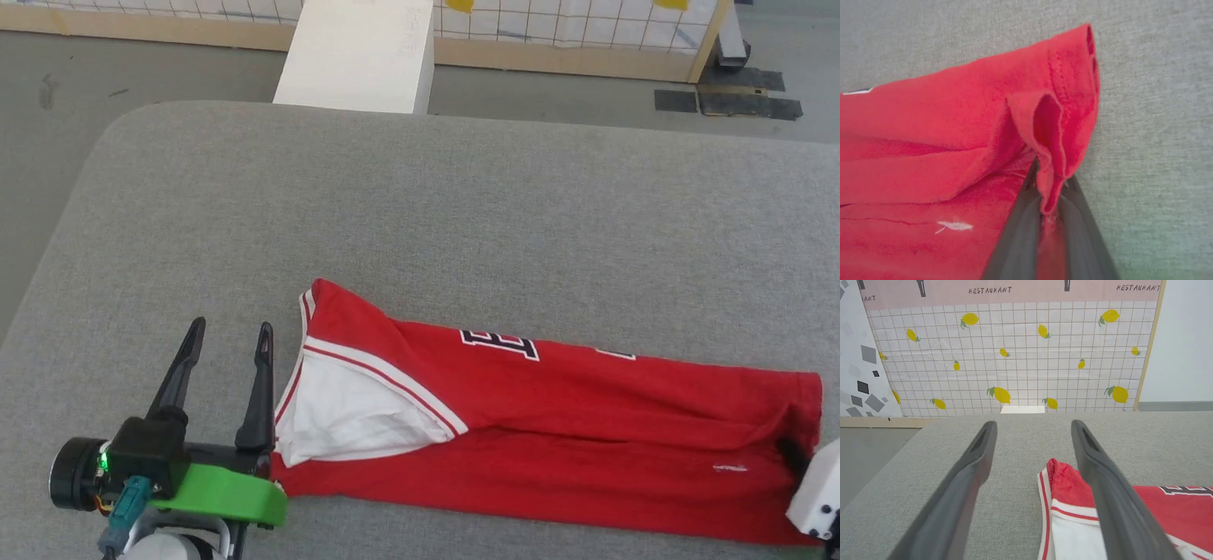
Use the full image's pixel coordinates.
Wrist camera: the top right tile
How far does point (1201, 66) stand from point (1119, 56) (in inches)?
1.44

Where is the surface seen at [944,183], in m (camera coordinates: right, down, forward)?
(-0.043, 0.023, 0.109)

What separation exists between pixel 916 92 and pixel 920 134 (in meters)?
0.02

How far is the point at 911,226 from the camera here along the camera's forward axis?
0.390 feet

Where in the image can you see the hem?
(1050, 130)

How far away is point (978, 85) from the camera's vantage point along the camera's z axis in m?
0.11

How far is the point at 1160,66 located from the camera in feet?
0.29

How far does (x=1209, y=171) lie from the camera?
78 mm

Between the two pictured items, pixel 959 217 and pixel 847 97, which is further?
pixel 847 97

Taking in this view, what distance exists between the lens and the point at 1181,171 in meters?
0.08

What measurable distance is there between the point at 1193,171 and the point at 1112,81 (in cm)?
5.5

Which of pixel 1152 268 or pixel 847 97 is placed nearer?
pixel 1152 268

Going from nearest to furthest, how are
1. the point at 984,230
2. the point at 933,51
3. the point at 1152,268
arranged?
the point at 1152,268
the point at 984,230
the point at 933,51

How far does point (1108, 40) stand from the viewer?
0.10 meters

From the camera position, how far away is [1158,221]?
0.08 metres

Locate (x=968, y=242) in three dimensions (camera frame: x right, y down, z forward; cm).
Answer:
(-3.0, 5.3, 10.5)

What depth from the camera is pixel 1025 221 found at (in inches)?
2.62
